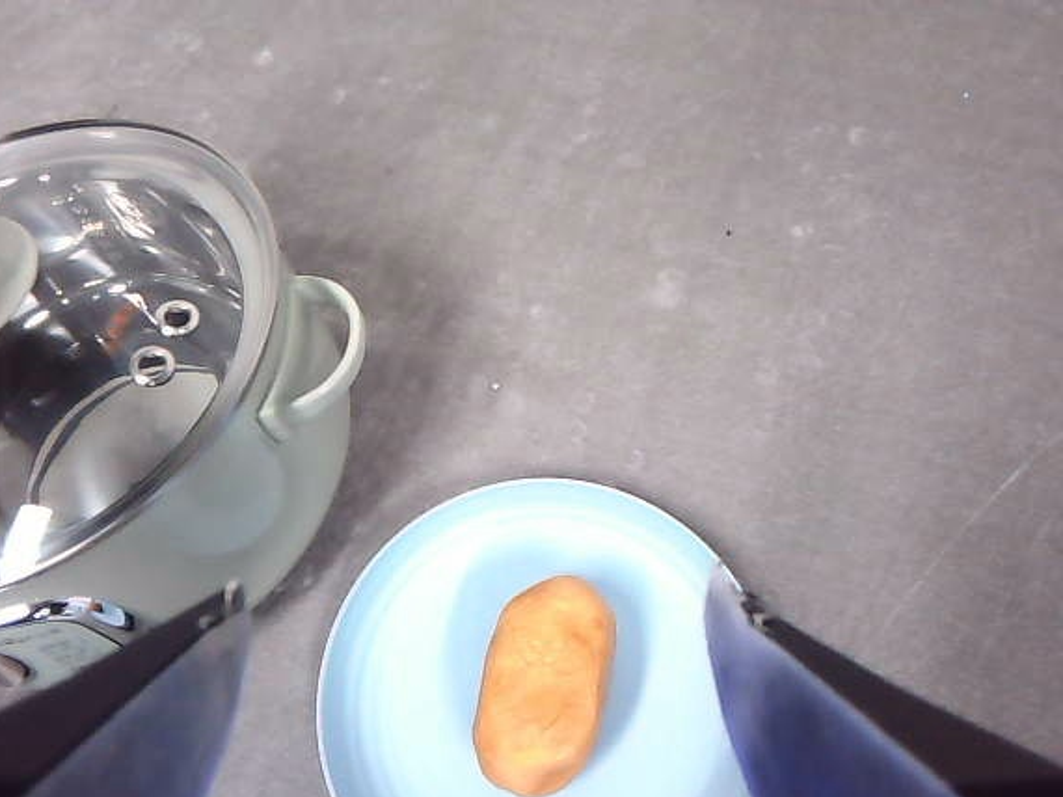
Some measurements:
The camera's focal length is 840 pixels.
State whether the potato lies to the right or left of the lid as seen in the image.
right
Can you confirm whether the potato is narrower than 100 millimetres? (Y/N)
Y
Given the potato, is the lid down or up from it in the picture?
up
